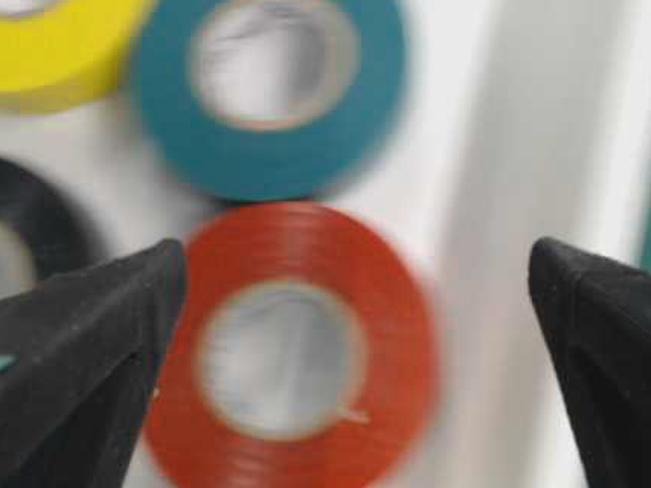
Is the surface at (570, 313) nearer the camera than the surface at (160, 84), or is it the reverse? surface at (570, 313)
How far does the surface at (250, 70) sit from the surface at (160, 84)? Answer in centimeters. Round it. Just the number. 2
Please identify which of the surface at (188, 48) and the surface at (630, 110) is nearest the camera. surface at (630, 110)
